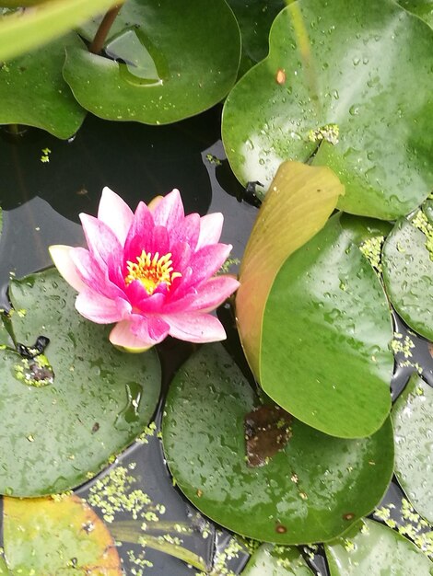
(1) Give an estimate of the overall length of the green lily pad seen at (276, 486). I need it in inches. Roughly is fine. Say it as you would aloud.
Solution: Five inches.
(2) Could a parallel gripper set to 1 inch close around the pink petal seen at (205, 296)?
Solution: Yes.
(3) I'm wondering whether the lotus flower seen at (149, 270) is less wide than 7 inches.
Solution: Yes.
(4) Give me the depth of the pink petal seen at (205, 296). I need it in inches. Roughly is fine. Say it as you would aloud.
Solution: Twenty inches.
(5) How long is the pink petal seen at (205, 296), measured along its longest visible side, in inches? Roughly is fine. Say it as you would aloud.
Solution: Two inches.
